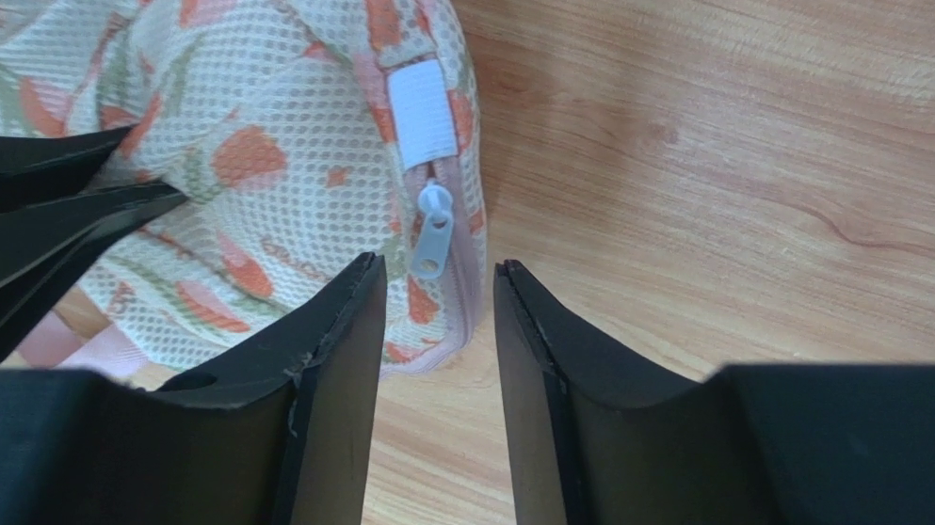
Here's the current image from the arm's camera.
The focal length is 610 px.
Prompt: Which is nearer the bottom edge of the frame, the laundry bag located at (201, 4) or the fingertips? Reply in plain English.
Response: The fingertips are nearer the bottom of the frame than the laundry bag located at (201, 4).

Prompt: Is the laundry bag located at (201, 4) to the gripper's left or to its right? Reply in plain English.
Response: Aligning the TCP with the laundry bag requires a shift to the left.

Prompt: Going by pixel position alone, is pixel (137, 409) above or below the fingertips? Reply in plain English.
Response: In the image, pixel (137, 409) is below the fingertips.

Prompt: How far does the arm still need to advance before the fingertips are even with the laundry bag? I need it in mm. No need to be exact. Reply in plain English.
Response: Ignoring sideways offset, the laundry bag is ahead of the fingertips along the gripper's axis by 69 mm.

